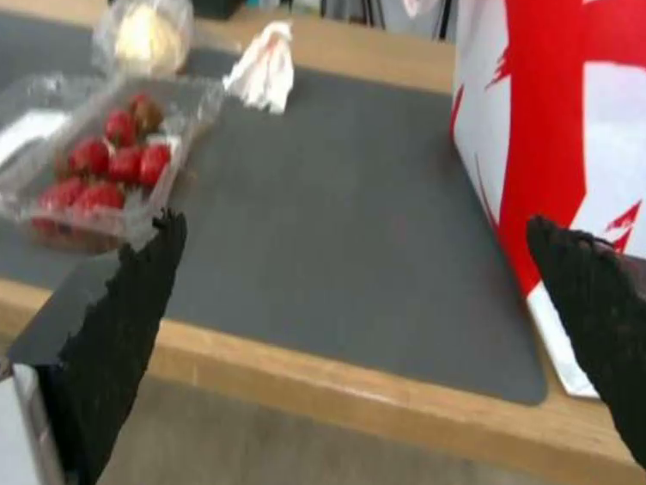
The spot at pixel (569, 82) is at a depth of 21 cm.
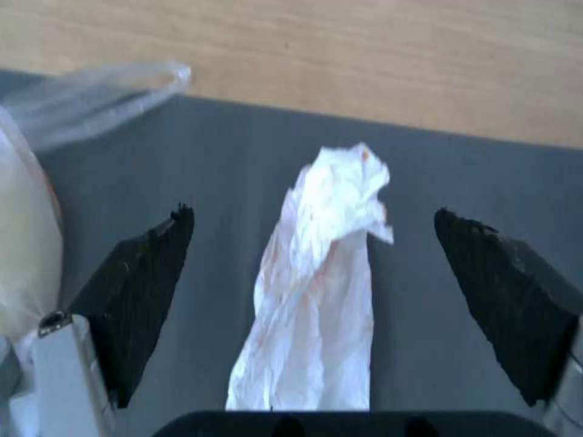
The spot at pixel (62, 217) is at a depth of 13 cm.
